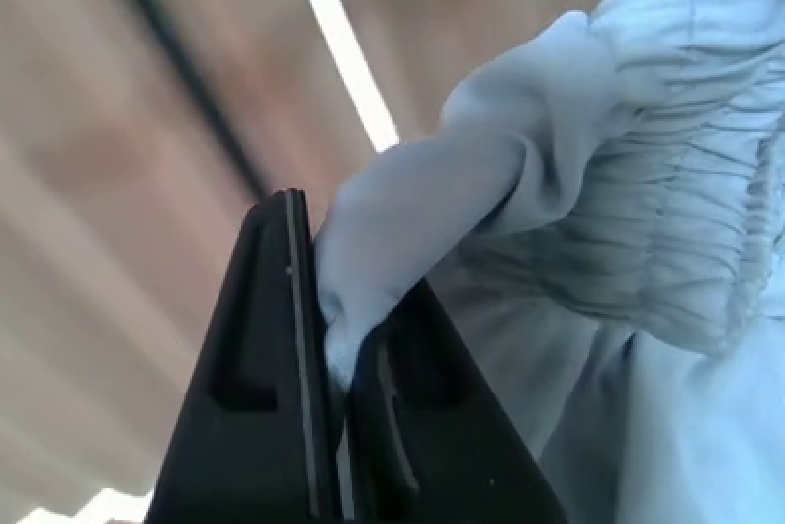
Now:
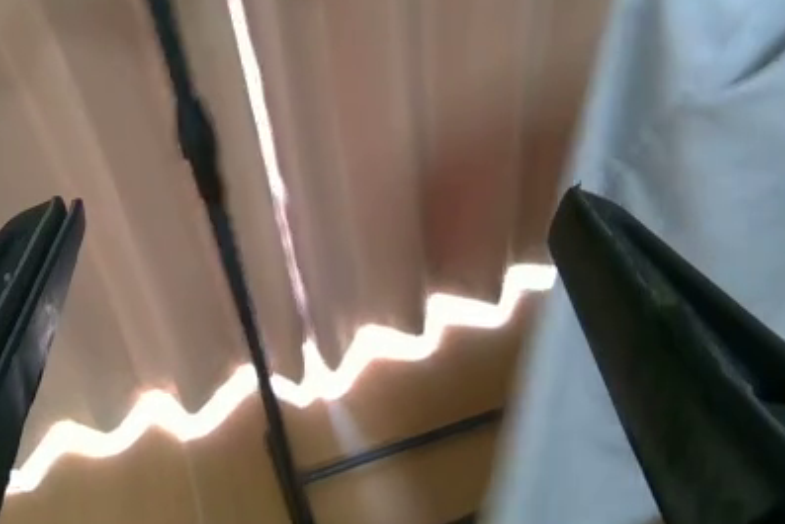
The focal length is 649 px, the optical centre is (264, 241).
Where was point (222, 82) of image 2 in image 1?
[345, 136]
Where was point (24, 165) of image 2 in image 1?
[164, 238]
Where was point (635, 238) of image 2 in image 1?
on the gripper
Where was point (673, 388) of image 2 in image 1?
on the gripper
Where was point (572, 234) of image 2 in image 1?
on the gripper
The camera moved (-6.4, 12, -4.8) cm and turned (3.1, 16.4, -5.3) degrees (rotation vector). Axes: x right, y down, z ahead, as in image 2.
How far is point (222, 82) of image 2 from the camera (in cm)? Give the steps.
Same point in image 1: (345, 136)
Lens distortion: small
Without the rotation = (345, 136) rotated by (-3.1, -16.4, 5.3) degrees = (166, 171)
Disparity in y = 171 - 82 = 89 px
Pixels from centre = 171 - 241 = -70 px
Depth = (focal length * move down - pixels from centre * move ahead) / disparity = (649 * 12 - (-70) * (-4.8)) / 89 = (7788 - 336) / 89 = 7452 / 89 = 83.7 cm
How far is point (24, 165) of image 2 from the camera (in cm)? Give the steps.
Same point in image 1: (164, 238)
Lens distortion: small
Without the rotation = (164, 238) rotated by (-3.1, -16.4, 5.3) degrees = (-42, 255)
Disparity in y = 255 - 165 = 90 px
Pixels from centre = 255 - 241 = 14 px
Depth = (focal length * move down - pixels from centre * move ahead) / disparity = (649 * 12 - 14 * (-4.8)) / 90 = (7788 - (-67.2)) / 90 = 7855.2 / 90 = 87.3 cm
